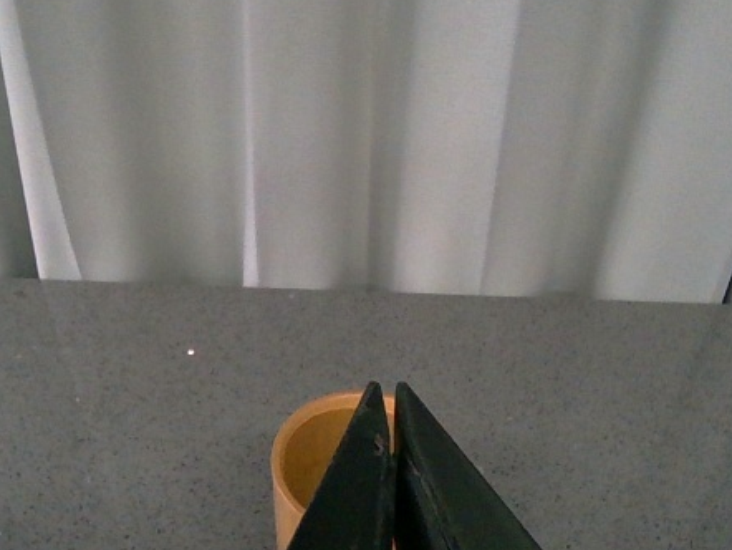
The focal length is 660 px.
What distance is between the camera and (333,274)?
0.633 meters

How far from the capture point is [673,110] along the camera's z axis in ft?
1.796

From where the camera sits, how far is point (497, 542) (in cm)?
7.0

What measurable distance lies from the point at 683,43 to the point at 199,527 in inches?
19.55

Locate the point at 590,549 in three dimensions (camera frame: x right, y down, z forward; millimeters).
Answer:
(137, 168, 419)

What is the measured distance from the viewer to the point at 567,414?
0.513 meters

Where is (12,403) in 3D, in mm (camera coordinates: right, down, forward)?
(-271, 99, 488)

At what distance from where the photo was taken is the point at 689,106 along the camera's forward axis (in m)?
0.545

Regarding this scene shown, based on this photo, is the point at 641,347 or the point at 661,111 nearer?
the point at 661,111

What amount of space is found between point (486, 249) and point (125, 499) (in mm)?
367

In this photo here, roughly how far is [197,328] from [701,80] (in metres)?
0.461

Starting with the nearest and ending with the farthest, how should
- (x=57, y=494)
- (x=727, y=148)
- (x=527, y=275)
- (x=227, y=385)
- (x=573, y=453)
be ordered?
(x=57, y=494) < (x=573, y=453) < (x=227, y=385) < (x=727, y=148) < (x=527, y=275)

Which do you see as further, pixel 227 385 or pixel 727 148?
pixel 727 148

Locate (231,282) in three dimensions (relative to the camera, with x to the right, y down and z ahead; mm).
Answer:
(-136, 7, 657)

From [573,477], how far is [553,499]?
2.6cm

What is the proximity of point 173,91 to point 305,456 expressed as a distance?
1.200 ft

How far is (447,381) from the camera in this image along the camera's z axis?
0.537 meters

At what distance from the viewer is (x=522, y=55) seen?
1.647ft

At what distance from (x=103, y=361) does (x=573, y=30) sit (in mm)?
456

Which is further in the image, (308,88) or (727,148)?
(727,148)

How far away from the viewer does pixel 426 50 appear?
518 mm

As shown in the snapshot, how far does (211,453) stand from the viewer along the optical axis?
1.510 ft

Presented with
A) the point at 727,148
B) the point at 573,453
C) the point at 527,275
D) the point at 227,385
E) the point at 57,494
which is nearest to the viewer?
the point at 57,494
